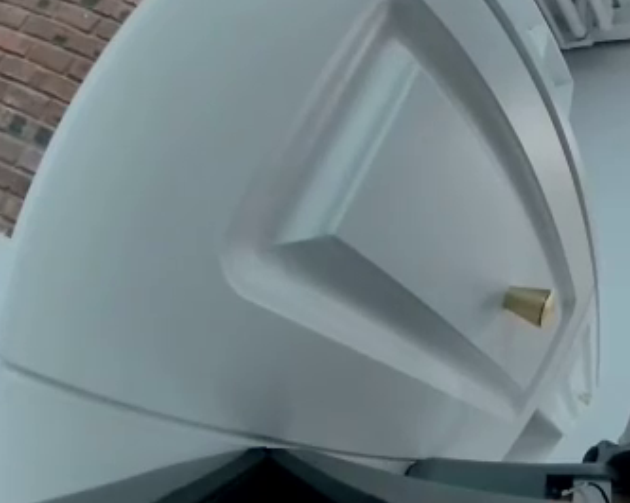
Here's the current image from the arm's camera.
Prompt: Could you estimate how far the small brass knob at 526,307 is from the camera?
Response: 13.1 cm

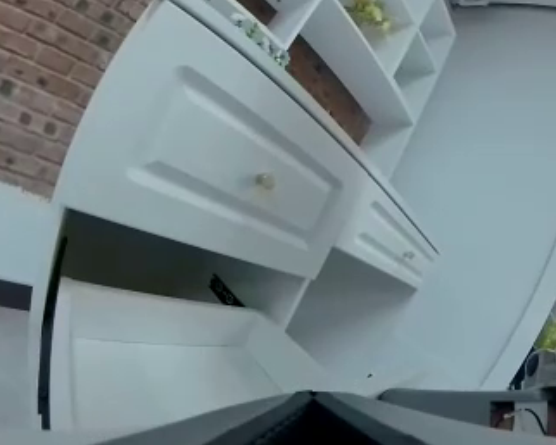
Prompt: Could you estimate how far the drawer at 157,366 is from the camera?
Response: 31.6 cm

